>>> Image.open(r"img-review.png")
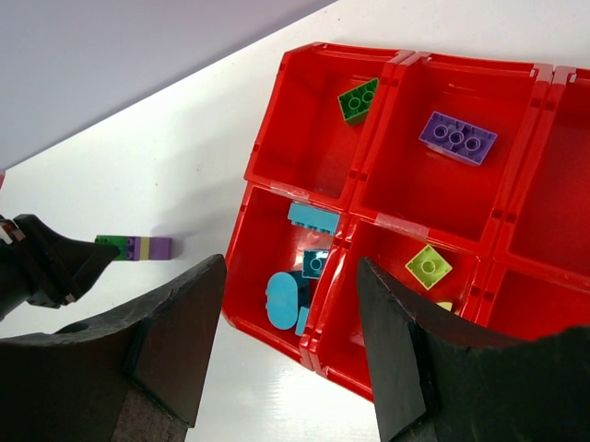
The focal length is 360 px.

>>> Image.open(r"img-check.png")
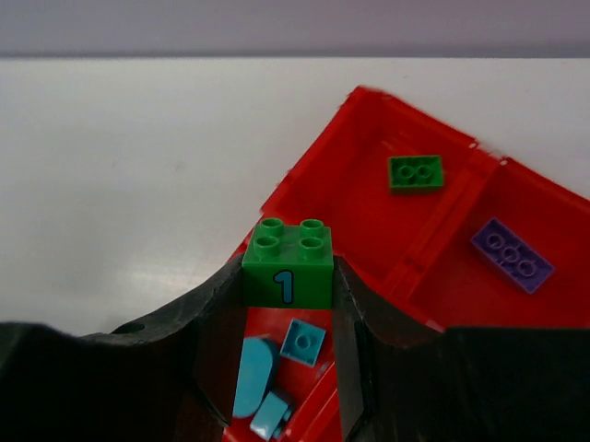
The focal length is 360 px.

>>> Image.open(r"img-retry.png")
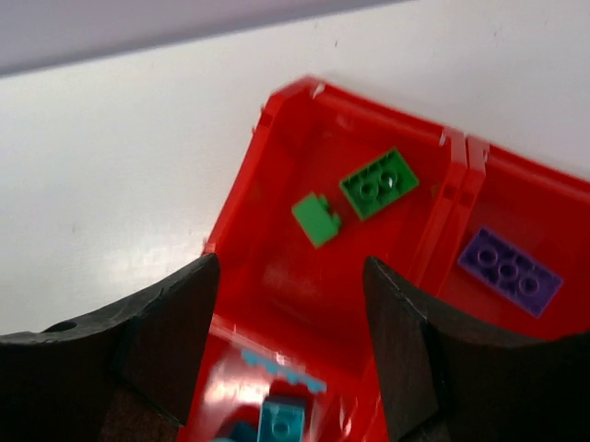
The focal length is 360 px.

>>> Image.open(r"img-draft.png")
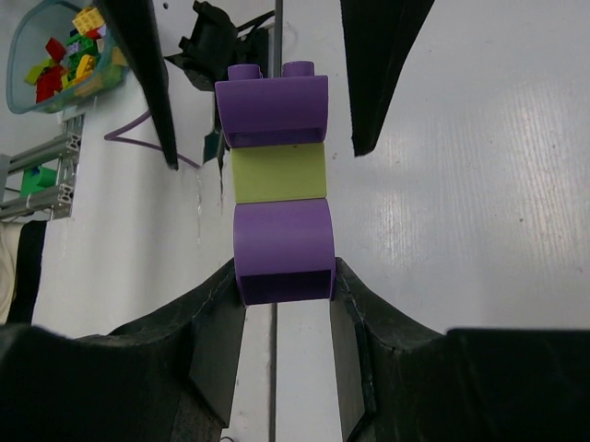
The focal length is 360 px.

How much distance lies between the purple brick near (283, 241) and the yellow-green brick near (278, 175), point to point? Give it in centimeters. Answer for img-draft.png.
The purple brick near (283, 241) and the yellow-green brick near (278, 175) are 2.3 centimeters apart.
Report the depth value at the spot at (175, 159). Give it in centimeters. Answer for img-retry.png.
Relative to the camera, the spot at (175, 159) sits at a depth of 29.6 centimeters.
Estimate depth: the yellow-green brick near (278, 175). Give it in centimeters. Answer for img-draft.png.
The distance between the lens and the yellow-green brick near (278, 175) is 12.2 centimeters.
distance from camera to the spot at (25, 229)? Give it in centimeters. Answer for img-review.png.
From the lens, the spot at (25, 229) is about 32.7 centimeters away.
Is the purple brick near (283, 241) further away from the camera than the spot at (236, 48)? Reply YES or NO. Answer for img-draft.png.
NO
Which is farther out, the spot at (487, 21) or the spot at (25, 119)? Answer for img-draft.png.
Comparing how far the spot at (487, 21) and the spot at (25, 119) are from the camera, the farther is the spot at (25, 119).
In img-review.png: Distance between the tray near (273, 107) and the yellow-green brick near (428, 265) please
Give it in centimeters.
The estimated distance from the yellow-green brick near (428, 265) to the tray near (273, 107) is 22.0 centimeters.
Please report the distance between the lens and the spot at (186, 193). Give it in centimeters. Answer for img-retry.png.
The range from the camera to the spot at (186, 193) is 29.3 centimeters.
